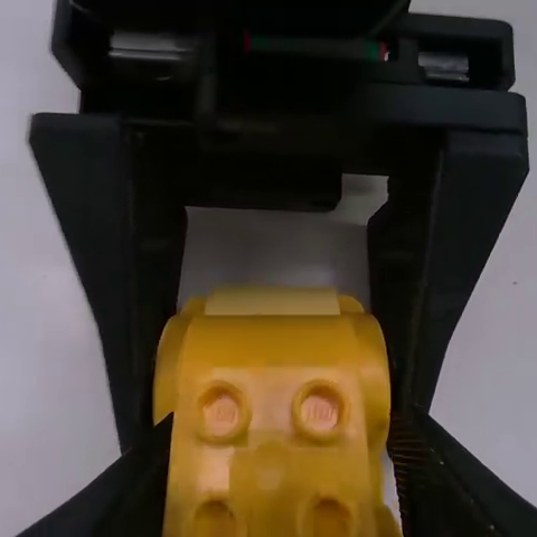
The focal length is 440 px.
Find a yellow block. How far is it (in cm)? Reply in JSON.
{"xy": [273, 375], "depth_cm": 8.1}
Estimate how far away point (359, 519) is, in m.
0.074
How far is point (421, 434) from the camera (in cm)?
7.7
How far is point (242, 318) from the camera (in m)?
0.095
